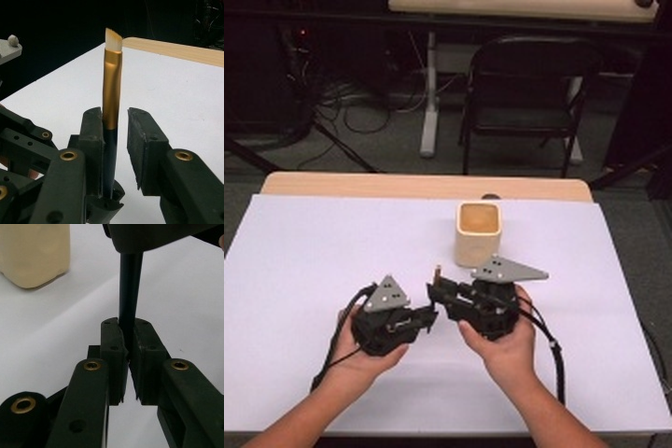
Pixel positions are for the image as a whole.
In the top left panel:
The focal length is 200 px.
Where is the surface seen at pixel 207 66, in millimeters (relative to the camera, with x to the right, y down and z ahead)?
(188, -89, 413)

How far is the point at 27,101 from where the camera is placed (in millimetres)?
443

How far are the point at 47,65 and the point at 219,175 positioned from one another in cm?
123.2

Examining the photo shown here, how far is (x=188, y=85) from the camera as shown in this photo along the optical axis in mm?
379

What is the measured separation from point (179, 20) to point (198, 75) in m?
1.330

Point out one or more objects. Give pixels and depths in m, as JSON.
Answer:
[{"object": "makeup brush", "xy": [112, 93], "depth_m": 0.095}]

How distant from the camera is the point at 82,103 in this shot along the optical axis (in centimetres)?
39.7

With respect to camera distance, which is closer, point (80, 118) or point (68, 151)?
point (68, 151)

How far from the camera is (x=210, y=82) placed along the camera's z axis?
37.3 cm

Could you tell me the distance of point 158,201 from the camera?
0.227 metres

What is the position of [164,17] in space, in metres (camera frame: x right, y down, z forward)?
(0.390, -0.706, 1.534)

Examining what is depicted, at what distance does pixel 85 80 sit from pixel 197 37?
1.522m

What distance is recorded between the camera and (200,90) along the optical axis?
0.360 meters

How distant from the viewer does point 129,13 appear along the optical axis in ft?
5.032

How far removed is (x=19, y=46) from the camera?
11.1 centimetres

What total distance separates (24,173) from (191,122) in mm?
245

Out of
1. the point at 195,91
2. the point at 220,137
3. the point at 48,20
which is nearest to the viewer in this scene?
the point at 220,137

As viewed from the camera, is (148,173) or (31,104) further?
(31,104)
